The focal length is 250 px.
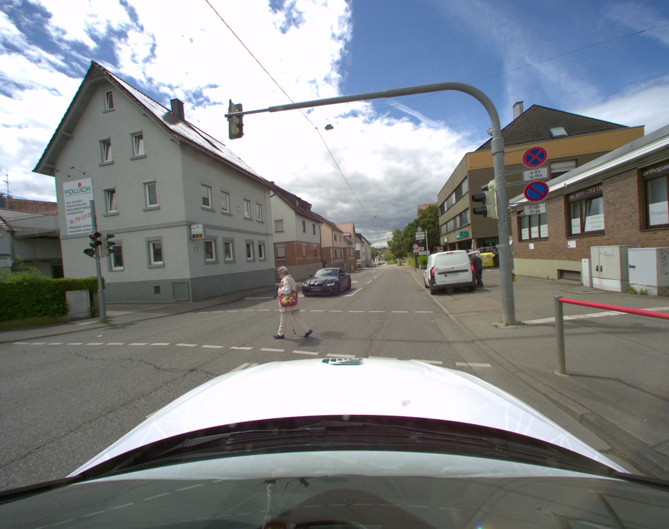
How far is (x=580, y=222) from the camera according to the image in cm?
997

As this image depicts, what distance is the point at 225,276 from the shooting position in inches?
622

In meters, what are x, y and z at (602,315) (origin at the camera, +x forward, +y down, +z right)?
(5.14, 1.07, 5.41)

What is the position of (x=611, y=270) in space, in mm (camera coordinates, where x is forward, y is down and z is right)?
(7881, 230, 8581)

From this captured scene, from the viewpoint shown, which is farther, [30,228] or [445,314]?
[30,228]

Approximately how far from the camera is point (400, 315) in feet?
23.9

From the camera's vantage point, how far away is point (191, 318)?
875cm

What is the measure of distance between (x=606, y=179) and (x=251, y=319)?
12.5 m

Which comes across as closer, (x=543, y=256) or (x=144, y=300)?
(x=543, y=256)

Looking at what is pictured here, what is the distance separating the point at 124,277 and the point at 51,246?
31.1 feet

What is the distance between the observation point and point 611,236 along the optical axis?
8380mm

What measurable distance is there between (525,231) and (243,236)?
17.9m

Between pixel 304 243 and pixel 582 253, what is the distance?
24245 mm

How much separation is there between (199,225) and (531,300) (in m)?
14.6

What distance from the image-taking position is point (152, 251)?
13.8 metres

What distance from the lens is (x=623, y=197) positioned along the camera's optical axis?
785 centimetres

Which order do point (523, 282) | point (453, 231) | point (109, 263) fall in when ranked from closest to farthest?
point (523, 282)
point (109, 263)
point (453, 231)

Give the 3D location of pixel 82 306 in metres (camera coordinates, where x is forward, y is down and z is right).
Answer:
(9.41, 1.60, -9.65)

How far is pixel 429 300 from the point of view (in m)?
9.90

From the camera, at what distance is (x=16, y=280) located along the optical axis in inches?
329

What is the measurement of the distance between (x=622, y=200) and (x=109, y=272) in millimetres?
23220

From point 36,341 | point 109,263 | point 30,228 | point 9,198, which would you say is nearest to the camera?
point 36,341

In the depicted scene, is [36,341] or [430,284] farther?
[430,284]
